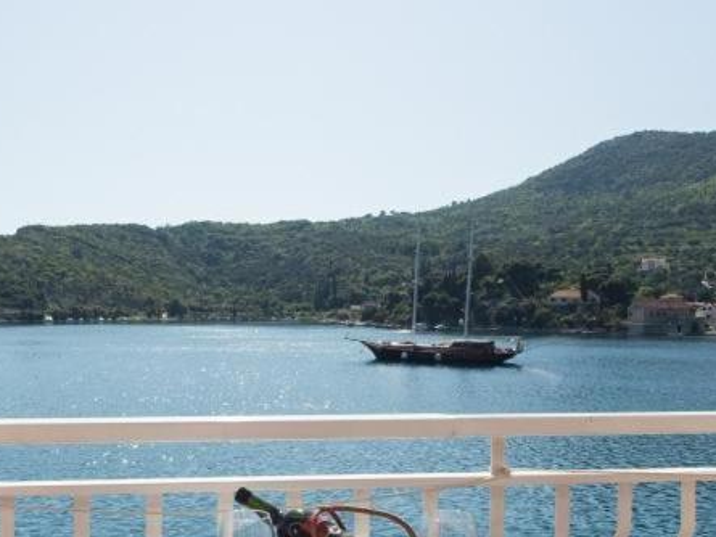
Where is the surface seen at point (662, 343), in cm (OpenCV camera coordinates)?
(1767, 463, 5664)

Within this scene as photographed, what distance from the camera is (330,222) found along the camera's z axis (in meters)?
74.6

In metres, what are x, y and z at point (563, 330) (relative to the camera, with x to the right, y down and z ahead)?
(12.39, 3.98, 58.13)

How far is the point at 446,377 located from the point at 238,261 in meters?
27.1

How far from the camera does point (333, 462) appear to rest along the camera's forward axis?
26.2m

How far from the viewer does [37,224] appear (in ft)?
236

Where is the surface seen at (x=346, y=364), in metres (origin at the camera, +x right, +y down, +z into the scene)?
(-0.82, 6.13, 57.80)

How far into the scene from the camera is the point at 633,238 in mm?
55515

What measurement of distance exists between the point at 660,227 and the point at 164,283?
36135 millimetres

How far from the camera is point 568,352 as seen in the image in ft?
190

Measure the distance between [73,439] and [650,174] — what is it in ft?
200

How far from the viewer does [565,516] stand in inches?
92.2

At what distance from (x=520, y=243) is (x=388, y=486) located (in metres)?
59.6

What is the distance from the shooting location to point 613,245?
55290 mm

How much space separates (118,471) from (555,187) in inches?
1646

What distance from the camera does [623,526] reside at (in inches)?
93.9

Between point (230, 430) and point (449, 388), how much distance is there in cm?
4513

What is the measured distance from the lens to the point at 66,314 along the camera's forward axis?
66094 mm
